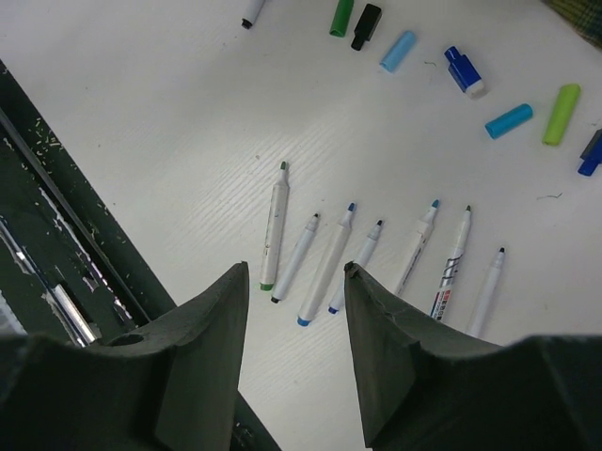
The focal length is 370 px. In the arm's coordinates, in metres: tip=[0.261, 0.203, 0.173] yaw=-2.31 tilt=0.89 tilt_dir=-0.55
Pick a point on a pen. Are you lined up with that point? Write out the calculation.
Pen: pixel (452, 265)
Going straight down, the gripper lands at: (341, 242)
Error right in the picture ≈ 0.086 m
Error up in the picture ≈ -0.017 m
Picture right, in the arm's axes = (cos(yaw), sin(yaw)) = (cos(-2.31), sin(-2.31)) = (-0.674, -0.739)
Picture up, in the arm's axes = (-sin(yaw), cos(yaw)) = (0.739, -0.674)
Move = error right × picture right + error up × picture up = 0.086 × (-0.674, -0.739) + (-0.017) × (0.739, -0.674) = (-0.071, -0.052) m
Target = tip + move = (0.261, 0.203) + (-0.071, -0.052) = (0.190, 0.151) m
Distance to move = √((-0.071)² + (-0.052)²) = 0.088 m
Lined up (within 0.02 m)? 0.088 ≥ 0.02, so no
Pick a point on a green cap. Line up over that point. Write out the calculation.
Green cap: pixel (569, 93)
Going straight down, the gripper lands at: (341, 242)
Error right in the picture ≈ 0.161 m
Error up in the picture ≈ 0.108 m
Picture right, in the arm's axes = (cos(yaw), sin(yaw)) = (cos(-2.31), sin(-2.31)) = (-0.674, -0.739)
Picture up, in the arm's axes = (-sin(yaw), cos(yaw)) = (0.739, -0.674)
Move = error right × picture right + error up × picture up = 0.161 × (-0.674, -0.739) + 0.108 × (0.739, -0.674) = (-0.029, -0.192) m
Target = tip + move = (0.261, 0.203) + (-0.029, -0.192) = (0.232, 0.011) m
Distance to move = √((-0.029)² + (-0.192)²) = 0.194 m
Already lined up (within 0.02 m)? 0.194 ≥ 0.02, so no
